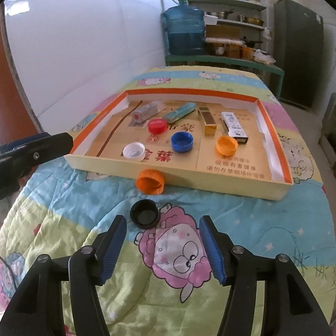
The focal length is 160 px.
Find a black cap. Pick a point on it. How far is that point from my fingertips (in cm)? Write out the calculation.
Where the fingertips would meet: pixel (165, 221), depth ≈ 12.9 cm
Black cap: pixel (144, 213), depth ≈ 15.7 cm
Forward = object depth - fingertip depth = 15.7 - 12.9 = 2.8 cm
Right of the fingertips ≈ -2.1 cm
Down from the fingertips ≈ 0.1 cm
Straight-line distance = √(forward² + right² + down²) = √(2.8² + (-2.1)² + 0.1²) = 3.5 cm
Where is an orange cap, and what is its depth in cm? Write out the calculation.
Pixel: (150, 181)
Opposite edges: (136, 179), (164, 183)
Size in the image = √((164 - 136)² + (183 - 179)²) = 28 px
True size ≈ 3.1 cm
Depth = focal length · true size / size in the image = 160 · 3.1 / 28 = 17.7 cm
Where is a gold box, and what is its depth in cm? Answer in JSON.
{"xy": [209, 120], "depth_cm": 22.3}
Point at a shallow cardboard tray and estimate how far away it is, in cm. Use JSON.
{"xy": [280, 191], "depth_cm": 13.8}
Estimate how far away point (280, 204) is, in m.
0.148
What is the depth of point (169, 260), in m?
0.131
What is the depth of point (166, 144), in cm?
22.6
